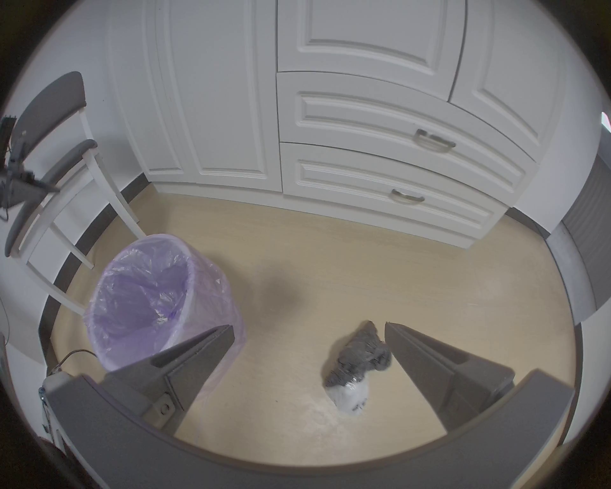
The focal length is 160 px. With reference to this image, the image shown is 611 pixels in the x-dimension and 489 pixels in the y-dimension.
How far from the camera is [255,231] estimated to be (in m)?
0.557

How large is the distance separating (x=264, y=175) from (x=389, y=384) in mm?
690

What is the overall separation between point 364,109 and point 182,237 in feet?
2.285

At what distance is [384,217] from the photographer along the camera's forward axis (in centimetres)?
54.3

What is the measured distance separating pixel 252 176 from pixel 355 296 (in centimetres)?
50.5

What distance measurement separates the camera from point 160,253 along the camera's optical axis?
0.694 ft

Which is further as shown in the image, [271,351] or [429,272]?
[429,272]

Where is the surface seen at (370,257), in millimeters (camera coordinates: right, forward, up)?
(207, 505, -41)

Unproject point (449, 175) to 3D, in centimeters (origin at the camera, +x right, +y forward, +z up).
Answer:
(40.1, 34.7, 19.1)

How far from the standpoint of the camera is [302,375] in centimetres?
30.4

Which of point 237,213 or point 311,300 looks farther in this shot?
point 237,213

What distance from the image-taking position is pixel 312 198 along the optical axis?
0.561 meters

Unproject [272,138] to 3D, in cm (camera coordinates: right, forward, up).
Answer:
(-9.4, 41.1, 30.0)

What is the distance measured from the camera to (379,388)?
0.918ft

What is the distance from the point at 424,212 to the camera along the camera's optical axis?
466 millimetres

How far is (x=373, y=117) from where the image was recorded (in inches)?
12.21

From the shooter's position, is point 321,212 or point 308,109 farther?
point 321,212

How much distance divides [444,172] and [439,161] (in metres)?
0.038

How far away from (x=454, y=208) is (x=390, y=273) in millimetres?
306

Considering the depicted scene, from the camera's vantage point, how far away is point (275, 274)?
0.462 metres

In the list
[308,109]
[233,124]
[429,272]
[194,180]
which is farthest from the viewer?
[194,180]

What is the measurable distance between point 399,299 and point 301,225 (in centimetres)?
39.7

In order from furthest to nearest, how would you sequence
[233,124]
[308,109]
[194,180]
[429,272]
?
[194,180] > [429,272] > [233,124] > [308,109]
